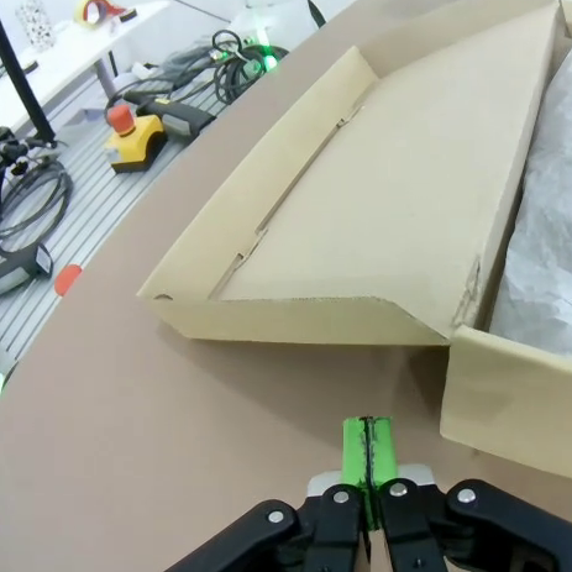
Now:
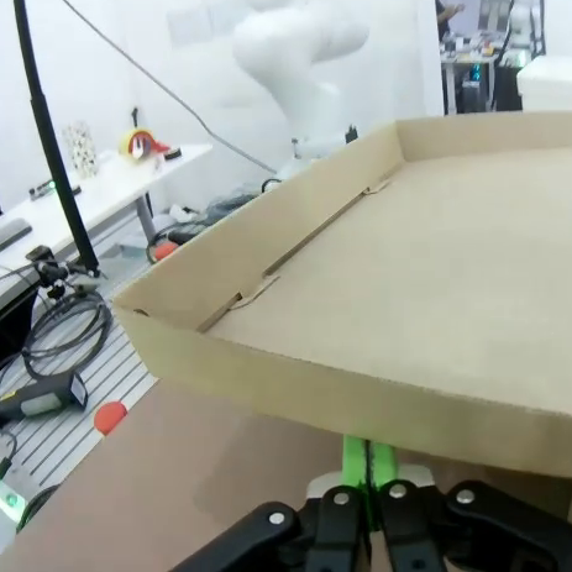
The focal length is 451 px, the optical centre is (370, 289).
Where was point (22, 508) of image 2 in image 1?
[1, 383]
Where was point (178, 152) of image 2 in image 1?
[134, 12]
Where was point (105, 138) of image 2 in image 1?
[59, 10]
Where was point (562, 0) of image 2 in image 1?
out of view
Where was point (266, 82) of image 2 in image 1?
out of view
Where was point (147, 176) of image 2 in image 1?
[104, 39]
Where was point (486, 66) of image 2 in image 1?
out of view
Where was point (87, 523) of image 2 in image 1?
[48, 383]
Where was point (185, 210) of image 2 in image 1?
[147, 66]
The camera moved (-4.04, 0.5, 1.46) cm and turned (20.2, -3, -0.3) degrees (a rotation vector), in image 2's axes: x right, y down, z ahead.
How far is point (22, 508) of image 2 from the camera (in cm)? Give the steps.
Same point in image 1: (1, 383)
Lens distortion: too large to triangulate
Depth ~ 34.0 cm
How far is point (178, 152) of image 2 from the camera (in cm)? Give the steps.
Same point in image 1: (134, 12)
Lens distortion: too large to triangulate
Depth ~ 118.3 cm
